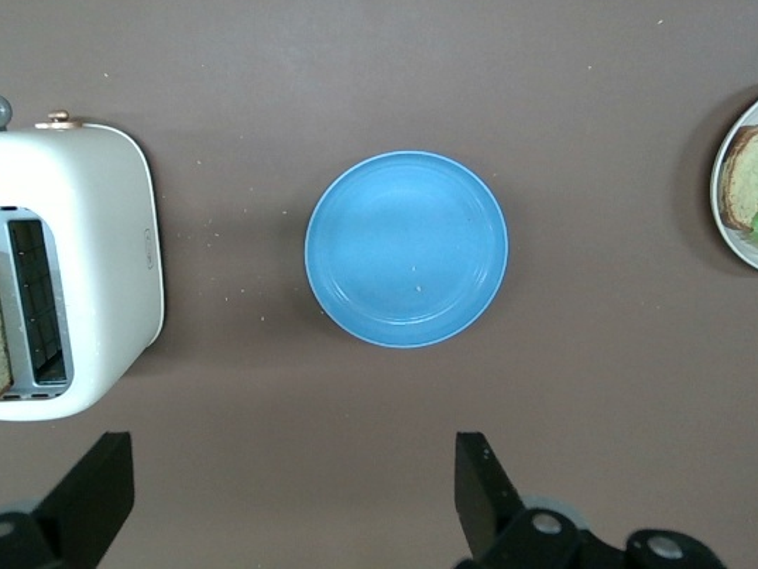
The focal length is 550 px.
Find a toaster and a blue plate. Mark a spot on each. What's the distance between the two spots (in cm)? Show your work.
Toaster: at (54, 194), depth ≈ 38.7 cm
Blue plate: at (405, 247), depth ≈ 55.1 cm
Offset in the image plane ≈ 27.5 cm
Depth offset = 55.1 - 38.7 = 16.4 cm
Distance = √(offset in the image plane² + depth offset²) = √(27.5² + 16.4²) = 32.0 cm
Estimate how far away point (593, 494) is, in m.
0.621
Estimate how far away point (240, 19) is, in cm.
51.2
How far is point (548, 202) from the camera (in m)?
0.550
